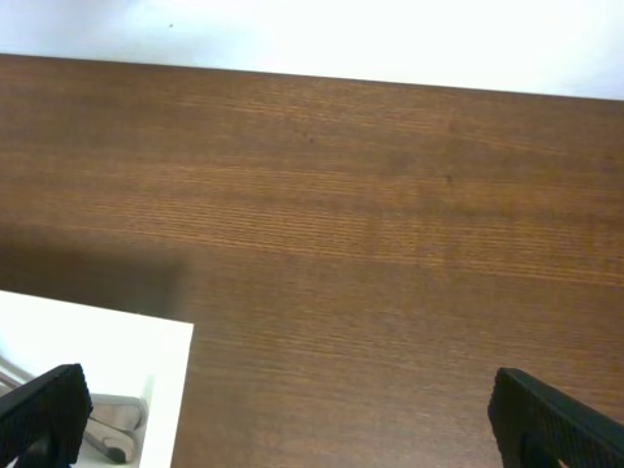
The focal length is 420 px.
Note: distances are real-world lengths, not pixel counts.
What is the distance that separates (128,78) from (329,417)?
318mm

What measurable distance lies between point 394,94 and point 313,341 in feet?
0.68

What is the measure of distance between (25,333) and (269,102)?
26.3 centimetres

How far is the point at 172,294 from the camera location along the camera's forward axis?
1.037ft

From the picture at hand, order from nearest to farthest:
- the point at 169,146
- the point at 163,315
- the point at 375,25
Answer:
the point at 375,25 < the point at 163,315 < the point at 169,146

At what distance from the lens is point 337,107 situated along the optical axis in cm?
34.6

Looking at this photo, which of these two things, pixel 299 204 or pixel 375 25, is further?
pixel 299 204

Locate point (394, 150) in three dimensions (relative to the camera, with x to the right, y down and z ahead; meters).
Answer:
(0.065, -0.067, 0.339)

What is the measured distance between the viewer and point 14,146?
33.8cm

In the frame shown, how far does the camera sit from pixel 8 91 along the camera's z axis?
34.7 cm

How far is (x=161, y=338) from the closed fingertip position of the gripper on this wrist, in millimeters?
190

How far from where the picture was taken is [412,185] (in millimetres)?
334

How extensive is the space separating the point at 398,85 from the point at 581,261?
0.19 meters

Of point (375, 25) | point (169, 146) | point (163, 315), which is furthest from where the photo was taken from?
point (169, 146)

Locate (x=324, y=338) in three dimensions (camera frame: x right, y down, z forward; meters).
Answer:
(0.009, 0.077, 0.311)

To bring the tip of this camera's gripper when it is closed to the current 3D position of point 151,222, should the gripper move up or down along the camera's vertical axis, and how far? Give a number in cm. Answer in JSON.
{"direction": "up", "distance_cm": 4.3}

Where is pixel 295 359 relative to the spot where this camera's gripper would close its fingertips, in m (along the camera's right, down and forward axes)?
(-0.006, 0.057, 0.213)

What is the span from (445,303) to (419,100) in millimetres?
163

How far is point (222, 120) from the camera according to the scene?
13.51 inches

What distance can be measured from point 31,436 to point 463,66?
34.1 cm

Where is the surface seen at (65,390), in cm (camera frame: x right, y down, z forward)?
(-5.1, 3.2, 8.3)

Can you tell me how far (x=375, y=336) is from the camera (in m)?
0.31

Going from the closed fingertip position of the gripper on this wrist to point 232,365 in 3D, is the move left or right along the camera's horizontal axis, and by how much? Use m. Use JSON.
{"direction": "left", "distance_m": 0.053}

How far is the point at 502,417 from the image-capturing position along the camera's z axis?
3.65 inches

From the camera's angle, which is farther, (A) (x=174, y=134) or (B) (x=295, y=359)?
(A) (x=174, y=134)

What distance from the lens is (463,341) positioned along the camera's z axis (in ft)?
1.02
